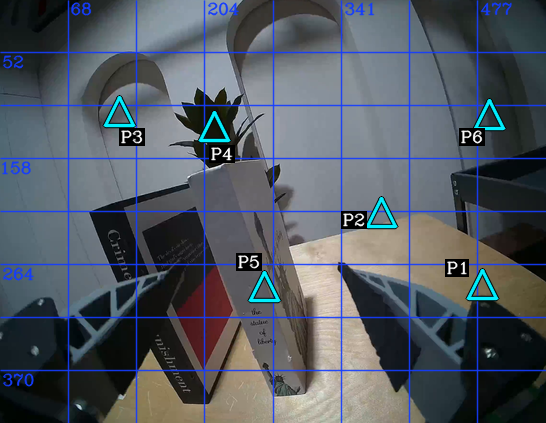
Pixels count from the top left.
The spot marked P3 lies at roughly 1.74 meters from the camera.
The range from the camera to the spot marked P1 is 0.31 meters.
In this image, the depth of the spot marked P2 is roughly 1.71 meters.
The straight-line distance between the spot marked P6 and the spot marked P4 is 2.02 meters.
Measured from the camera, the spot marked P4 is 1.26 meters away.
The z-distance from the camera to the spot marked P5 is 0.22 meters.
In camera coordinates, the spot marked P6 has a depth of 1.48 meters.
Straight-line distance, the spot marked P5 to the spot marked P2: 1.70 meters.
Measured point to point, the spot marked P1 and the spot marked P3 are 2.34 meters apart.
